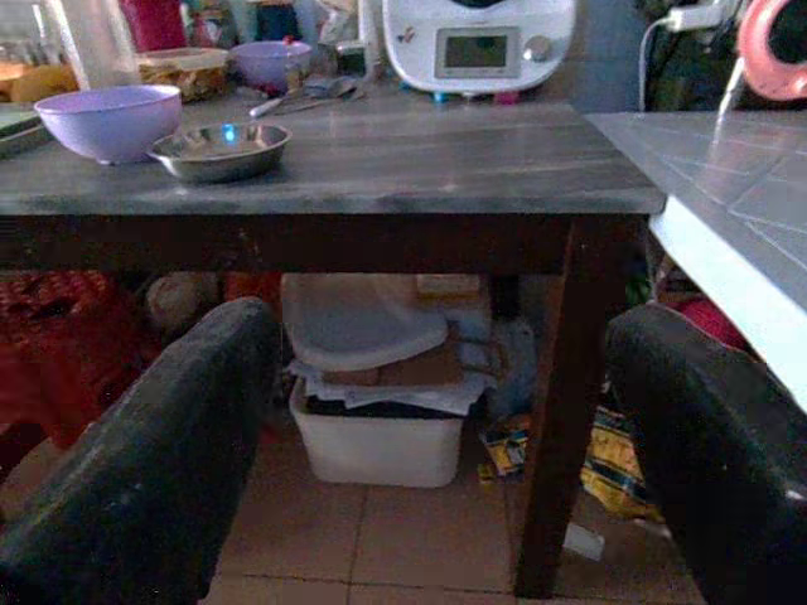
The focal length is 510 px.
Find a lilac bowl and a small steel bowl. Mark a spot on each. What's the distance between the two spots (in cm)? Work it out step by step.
Lilac bowl: pixel (107, 125), depth ≈ 48.9 cm
Small steel bowl: pixel (217, 160), depth ≈ 44.7 cm
Gap in the image plane ≈ 13.1 cm
Depth gap = 48.9 - 44.7 = 4.2 cm
Distance = √(gap in the image plane² + depth gap²) = √(13.1² + 4.2²) = 13.8 cm
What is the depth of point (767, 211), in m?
0.357
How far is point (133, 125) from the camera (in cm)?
49.8
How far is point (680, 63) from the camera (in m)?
0.815
